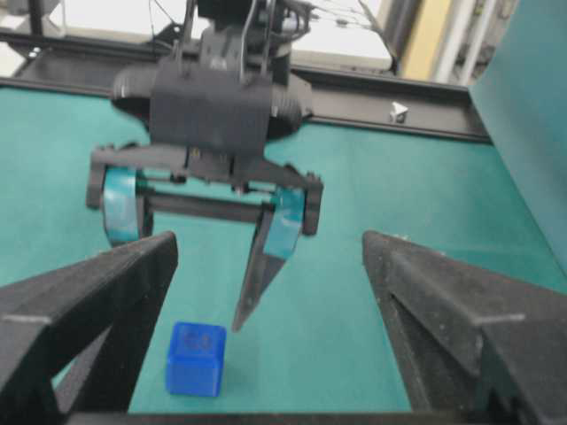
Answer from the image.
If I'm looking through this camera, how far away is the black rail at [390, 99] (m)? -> 0.838 meters
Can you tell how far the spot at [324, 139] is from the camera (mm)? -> 734 millimeters
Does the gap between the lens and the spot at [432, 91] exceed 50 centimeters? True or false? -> True
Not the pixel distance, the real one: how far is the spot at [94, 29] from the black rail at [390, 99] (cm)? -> 47.8 centimeters
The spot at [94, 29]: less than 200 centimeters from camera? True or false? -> True
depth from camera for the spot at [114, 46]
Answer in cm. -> 81.3 centimeters
